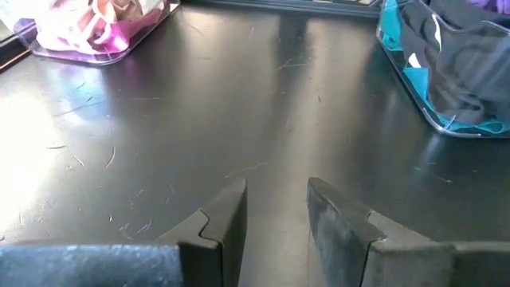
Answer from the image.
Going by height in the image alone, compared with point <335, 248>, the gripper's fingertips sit higher.
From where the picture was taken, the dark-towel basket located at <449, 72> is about 23 cm away.
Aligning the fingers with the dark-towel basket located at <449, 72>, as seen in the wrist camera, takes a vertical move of 4 cm up.
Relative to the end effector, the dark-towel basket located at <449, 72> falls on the right.
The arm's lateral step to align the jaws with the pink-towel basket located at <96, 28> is 22 cm left.
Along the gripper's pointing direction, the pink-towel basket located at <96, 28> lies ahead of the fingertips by 26 cm.
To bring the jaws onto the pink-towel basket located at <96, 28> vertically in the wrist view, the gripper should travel 9 cm up.
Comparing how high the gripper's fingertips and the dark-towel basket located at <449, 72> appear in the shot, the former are lower.
